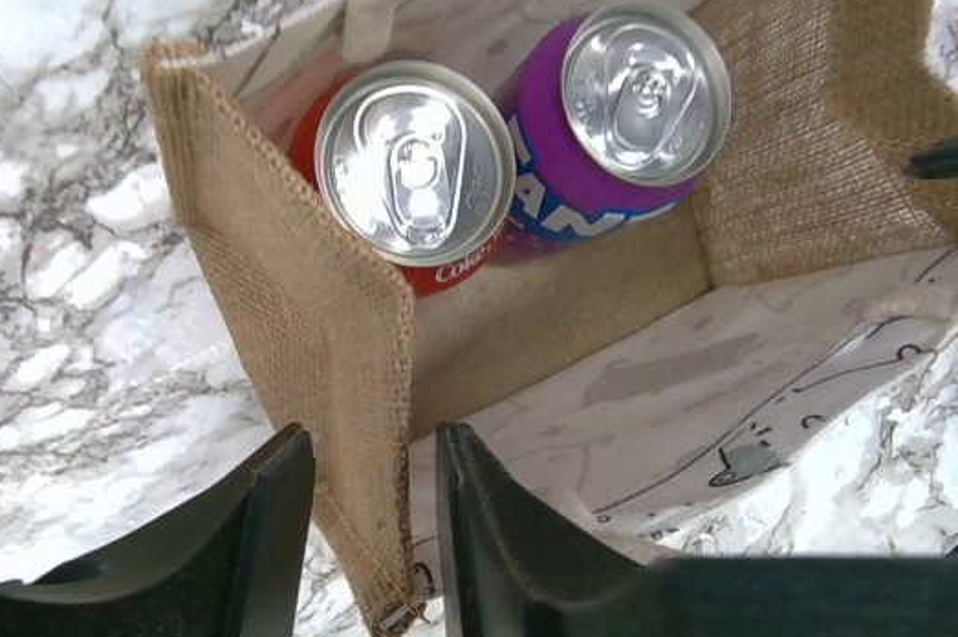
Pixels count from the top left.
Q: How far are the fingers' ends from the red can at (x=403, y=147), in centimeters? No need to be exact.
A: 8
Q: What direction, left or right, puts the gripper in line with the purple can at (x=614, y=107)?
A: right
